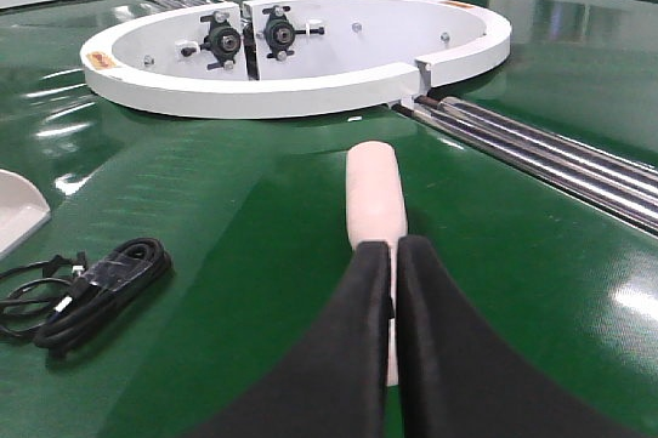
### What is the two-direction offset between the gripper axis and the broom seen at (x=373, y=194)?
Move 9 millimetres to the left and 113 millimetres down.

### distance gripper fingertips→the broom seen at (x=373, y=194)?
281 millimetres away.

